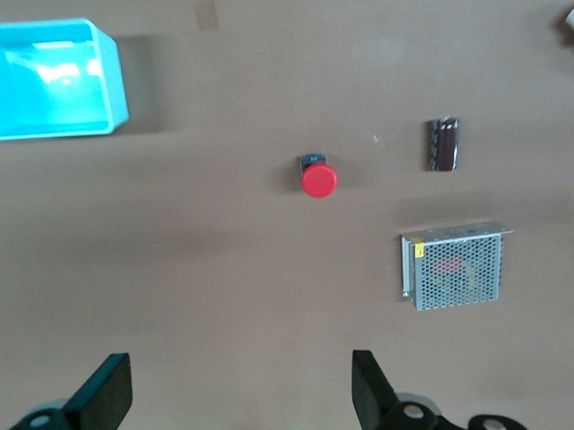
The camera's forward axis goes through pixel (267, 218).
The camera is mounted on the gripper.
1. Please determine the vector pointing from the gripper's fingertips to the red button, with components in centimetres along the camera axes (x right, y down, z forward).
[6.6, -10.4, 24.3]
